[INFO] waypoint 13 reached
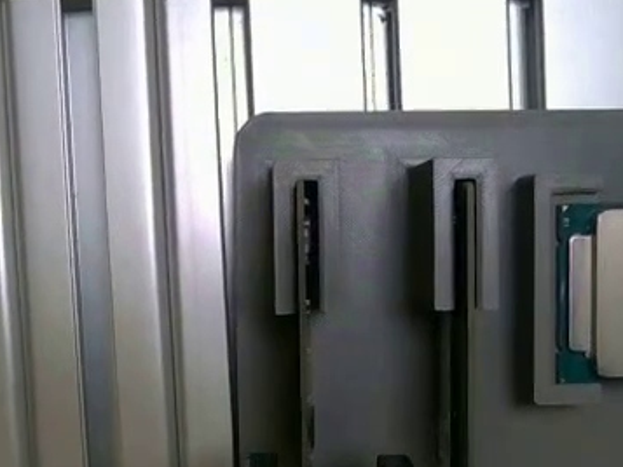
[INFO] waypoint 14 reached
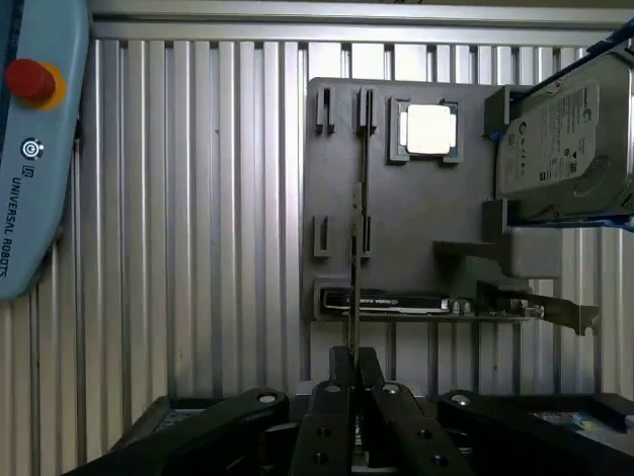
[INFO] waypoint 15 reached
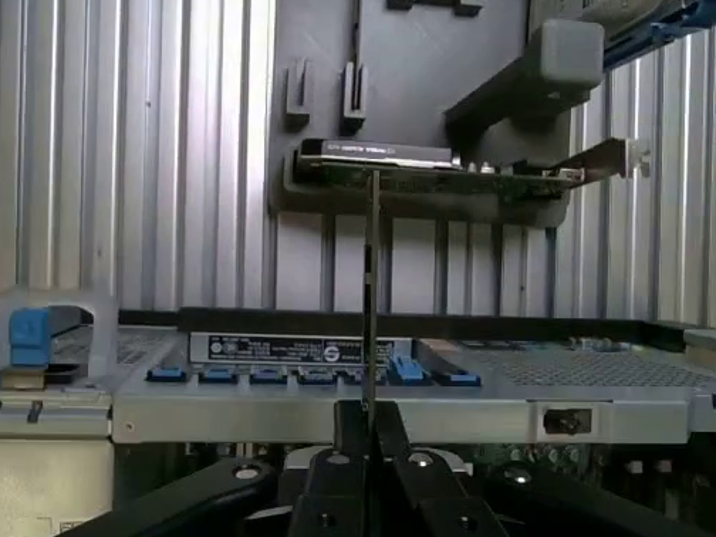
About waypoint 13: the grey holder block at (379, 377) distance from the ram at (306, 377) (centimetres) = 2.7
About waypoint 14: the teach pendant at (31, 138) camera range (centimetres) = 30.8
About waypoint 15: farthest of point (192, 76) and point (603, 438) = point (192, 76)
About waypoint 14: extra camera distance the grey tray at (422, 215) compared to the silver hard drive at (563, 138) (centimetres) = 9.0
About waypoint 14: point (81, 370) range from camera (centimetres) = 34.8
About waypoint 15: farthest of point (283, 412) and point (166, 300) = point (166, 300)
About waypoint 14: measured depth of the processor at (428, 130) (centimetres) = 34.4
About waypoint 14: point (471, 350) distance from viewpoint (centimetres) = 37.1
